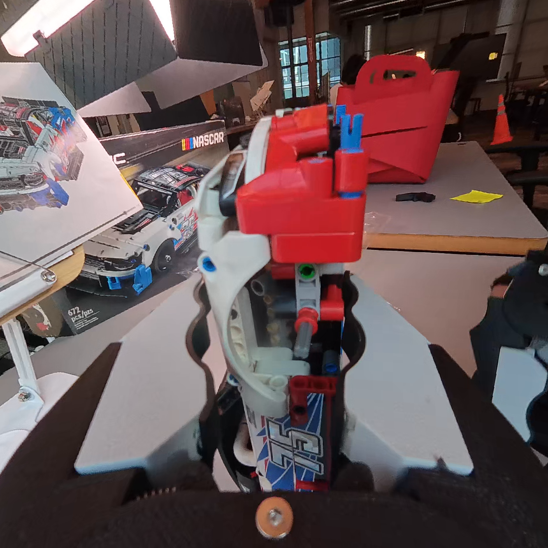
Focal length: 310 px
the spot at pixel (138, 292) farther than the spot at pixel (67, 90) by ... 5.5 inches
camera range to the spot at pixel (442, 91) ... 32.9 inches
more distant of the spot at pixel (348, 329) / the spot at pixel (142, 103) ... the spot at pixel (142, 103)
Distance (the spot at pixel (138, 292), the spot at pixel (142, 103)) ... 13.0 inches
